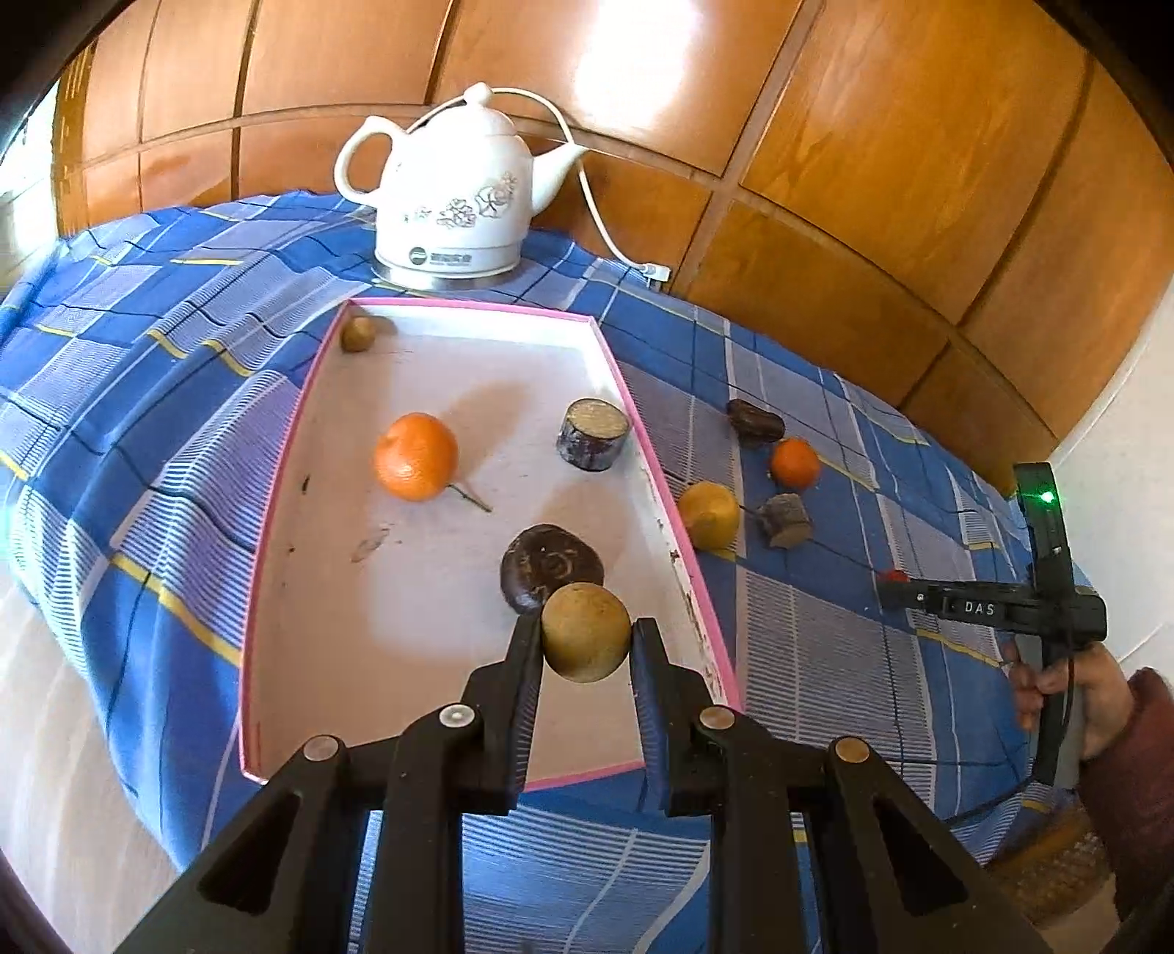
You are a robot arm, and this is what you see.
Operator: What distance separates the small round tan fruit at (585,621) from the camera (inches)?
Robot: 4.3 in
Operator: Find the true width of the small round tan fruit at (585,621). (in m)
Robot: 0.022 m
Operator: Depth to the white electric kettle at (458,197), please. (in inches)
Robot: 11.7 in
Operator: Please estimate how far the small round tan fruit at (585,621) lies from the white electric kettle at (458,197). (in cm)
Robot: 36.1 cm
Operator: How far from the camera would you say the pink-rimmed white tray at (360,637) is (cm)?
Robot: 16.7 cm
